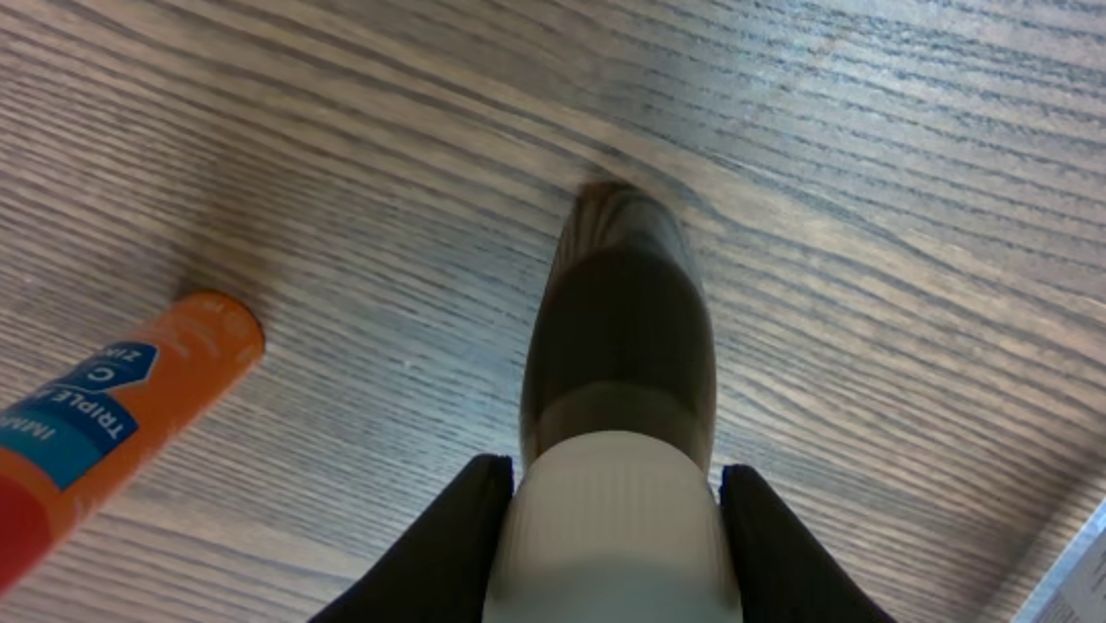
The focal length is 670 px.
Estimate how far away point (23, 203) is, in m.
0.178
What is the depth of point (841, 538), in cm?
20.1
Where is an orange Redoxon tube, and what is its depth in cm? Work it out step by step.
Location: (52, 456)
Endpoints: (36, 392), (121, 486)
Apparent size = √((121 - 36)² + (486 - 392)²) = 127 px
Actual size ≈ 2.6 cm
Depth = focal length · actual size / apparent size = 670 · 2.6 / 127 = 13.7 cm
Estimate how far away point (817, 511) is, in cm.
19.8
